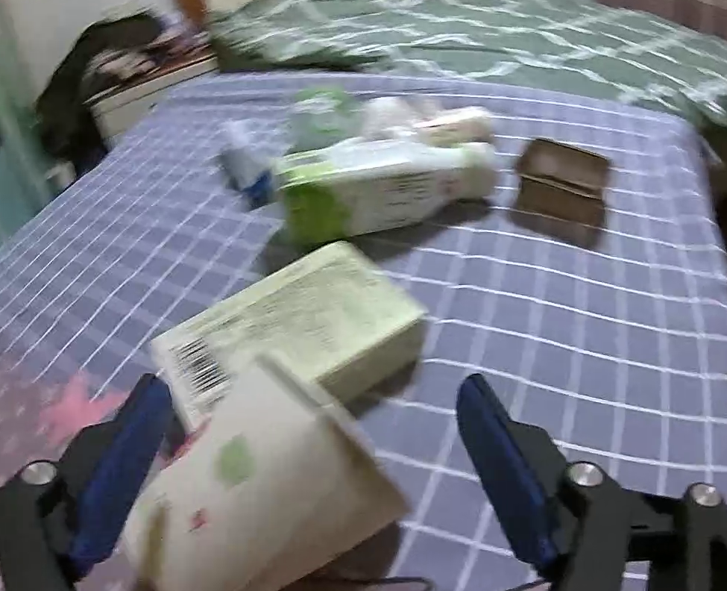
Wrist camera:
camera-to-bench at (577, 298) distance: 24 cm.
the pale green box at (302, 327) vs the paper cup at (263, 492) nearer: The paper cup.
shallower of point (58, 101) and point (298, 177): Point (298, 177).
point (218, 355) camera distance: 20 cm.
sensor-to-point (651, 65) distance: 102 cm.
